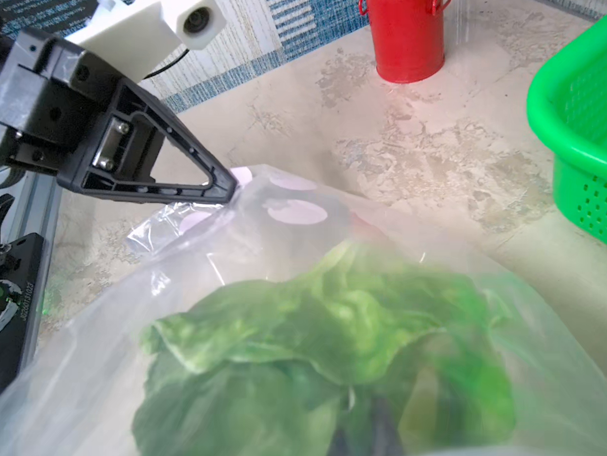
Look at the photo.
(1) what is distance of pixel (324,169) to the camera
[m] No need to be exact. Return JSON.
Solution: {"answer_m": 0.38}
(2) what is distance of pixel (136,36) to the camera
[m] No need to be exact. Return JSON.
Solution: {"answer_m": 0.23}
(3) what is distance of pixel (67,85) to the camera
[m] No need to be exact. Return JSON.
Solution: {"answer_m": 0.20}
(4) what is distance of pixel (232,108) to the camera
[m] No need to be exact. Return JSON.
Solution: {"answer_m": 0.52}
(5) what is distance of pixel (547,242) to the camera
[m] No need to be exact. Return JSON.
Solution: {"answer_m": 0.24}
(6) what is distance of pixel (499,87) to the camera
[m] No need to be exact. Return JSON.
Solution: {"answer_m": 0.36}
